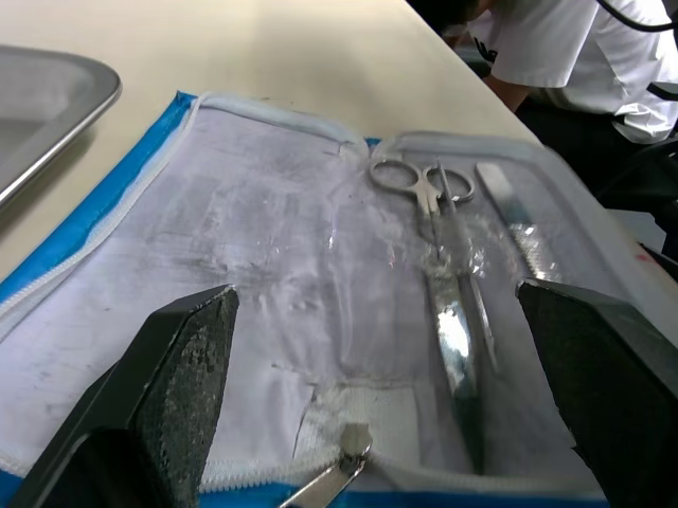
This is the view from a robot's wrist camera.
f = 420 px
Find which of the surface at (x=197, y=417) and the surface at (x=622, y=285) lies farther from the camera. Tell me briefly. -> The surface at (x=622, y=285), it's more distant.
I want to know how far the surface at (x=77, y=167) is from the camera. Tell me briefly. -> I'd estimate 16.3 cm.
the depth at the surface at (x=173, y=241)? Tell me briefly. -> Approximately 13.0 cm.
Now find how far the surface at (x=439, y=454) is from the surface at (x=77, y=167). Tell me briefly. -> Looks like 16.5 cm.
